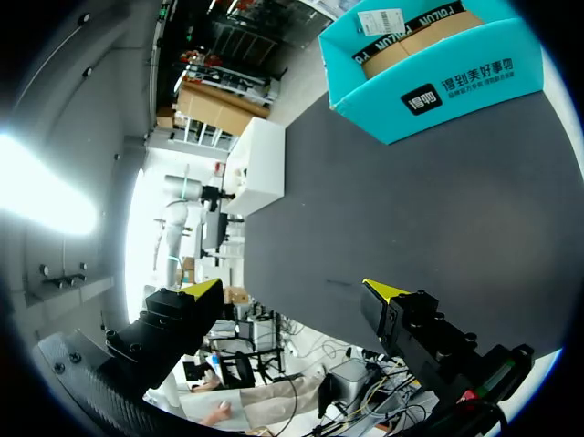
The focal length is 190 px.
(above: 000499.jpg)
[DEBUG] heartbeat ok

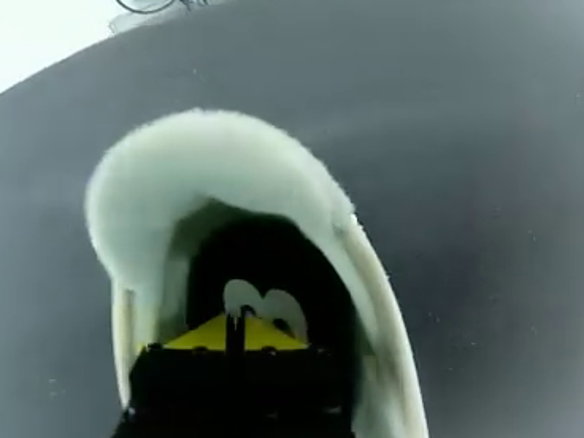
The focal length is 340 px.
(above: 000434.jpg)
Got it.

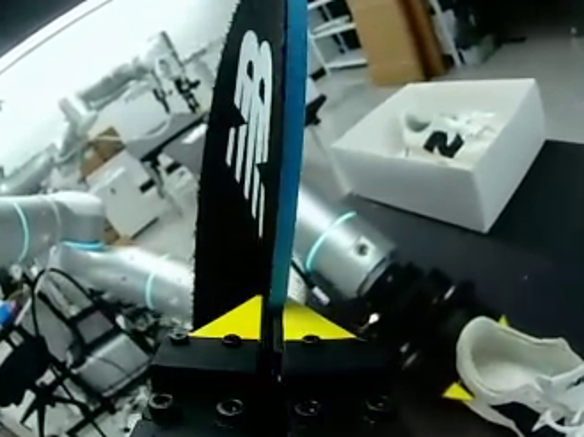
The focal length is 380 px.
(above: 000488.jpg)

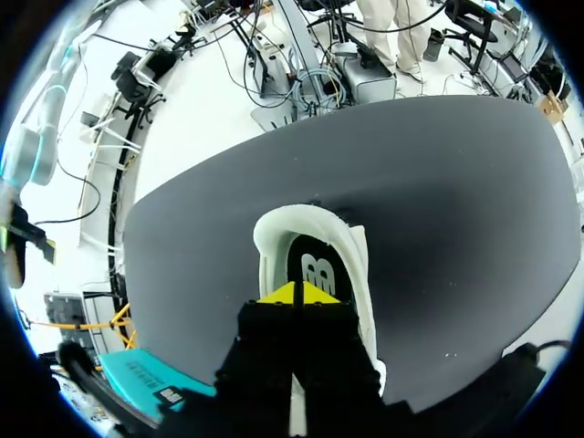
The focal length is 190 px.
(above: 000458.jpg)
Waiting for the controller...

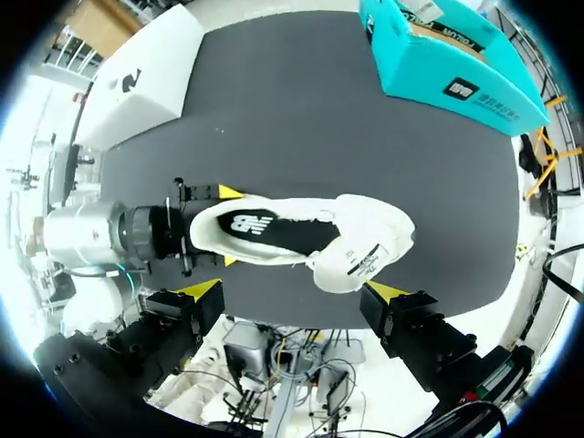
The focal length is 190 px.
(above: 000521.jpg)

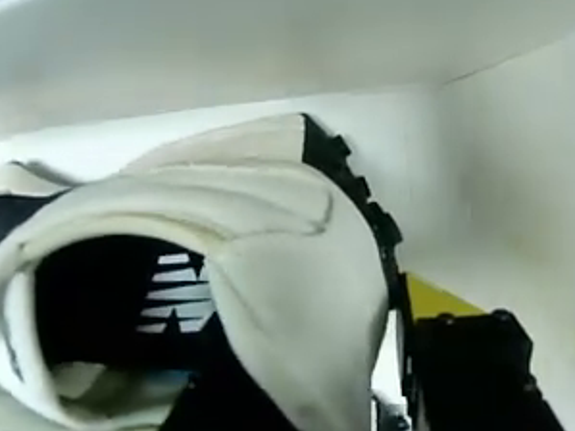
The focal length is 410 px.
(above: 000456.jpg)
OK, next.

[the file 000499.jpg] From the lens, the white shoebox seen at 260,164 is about 0.64 meters away.
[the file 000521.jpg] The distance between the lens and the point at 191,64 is 0.31 meters.
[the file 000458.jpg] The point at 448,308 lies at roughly 0.15 meters from the camera.
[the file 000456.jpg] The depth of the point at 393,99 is 0.15 meters.
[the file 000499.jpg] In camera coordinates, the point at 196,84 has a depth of 2.48 meters.
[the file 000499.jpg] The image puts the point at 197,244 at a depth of 3.04 meters.
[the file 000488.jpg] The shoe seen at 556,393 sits 0.29 meters from the camera.
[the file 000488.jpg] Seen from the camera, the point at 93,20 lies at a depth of 3.64 meters.
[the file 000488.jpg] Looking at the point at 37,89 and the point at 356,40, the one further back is the point at 356,40.
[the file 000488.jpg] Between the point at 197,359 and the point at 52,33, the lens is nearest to the point at 197,359.
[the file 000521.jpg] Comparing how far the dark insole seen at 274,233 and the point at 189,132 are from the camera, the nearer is the dark insole seen at 274,233.
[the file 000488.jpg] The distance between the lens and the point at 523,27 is 3.07 meters.
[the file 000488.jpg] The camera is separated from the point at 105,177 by 3.64 meters.
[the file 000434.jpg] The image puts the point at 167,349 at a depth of 0.08 meters.
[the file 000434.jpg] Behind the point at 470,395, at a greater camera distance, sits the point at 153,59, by 0.04 meters.
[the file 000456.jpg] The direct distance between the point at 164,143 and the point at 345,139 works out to 0.08 meters.
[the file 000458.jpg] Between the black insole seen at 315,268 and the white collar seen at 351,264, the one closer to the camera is the white collar.
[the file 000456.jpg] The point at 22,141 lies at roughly 0.19 meters from the camera.
